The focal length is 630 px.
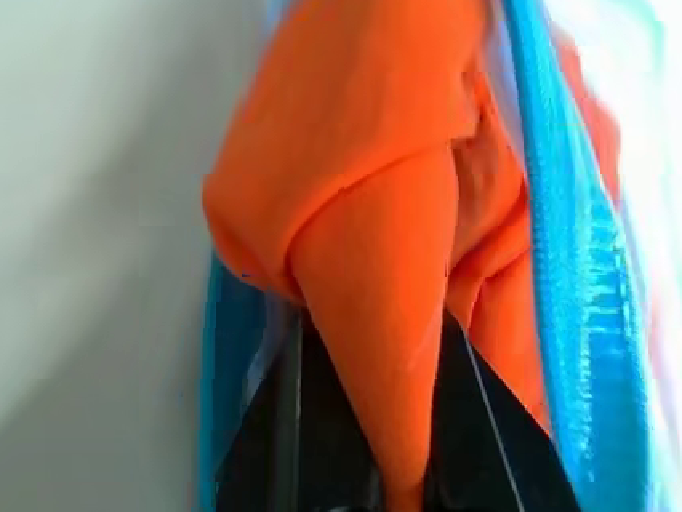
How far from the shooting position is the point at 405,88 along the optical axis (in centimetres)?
8.4

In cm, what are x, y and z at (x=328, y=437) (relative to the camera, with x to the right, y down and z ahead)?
(-0.1, 1.8, 6.2)

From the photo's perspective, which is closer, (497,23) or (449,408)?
(449,408)

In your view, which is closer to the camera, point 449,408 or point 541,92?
point 449,408

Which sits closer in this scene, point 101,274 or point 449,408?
point 449,408

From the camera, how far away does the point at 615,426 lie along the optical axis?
0.104 metres

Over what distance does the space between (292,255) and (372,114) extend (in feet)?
0.070

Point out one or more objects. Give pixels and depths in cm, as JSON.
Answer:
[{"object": "orange cloth", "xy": [377, 173], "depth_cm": 7.6}]

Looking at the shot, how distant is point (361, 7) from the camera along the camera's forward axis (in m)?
0.091

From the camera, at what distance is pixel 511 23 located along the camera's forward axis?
0.114 metres

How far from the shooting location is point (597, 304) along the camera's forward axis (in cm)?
10.6

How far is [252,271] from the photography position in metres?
0.079

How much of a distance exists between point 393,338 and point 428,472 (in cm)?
1.4

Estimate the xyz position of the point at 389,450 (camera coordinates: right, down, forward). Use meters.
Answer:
(0.005, 0.019, 0.063)

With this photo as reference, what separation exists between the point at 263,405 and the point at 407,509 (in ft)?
0.057

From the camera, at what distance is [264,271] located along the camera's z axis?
75mm

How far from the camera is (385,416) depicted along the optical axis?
0.209 ft
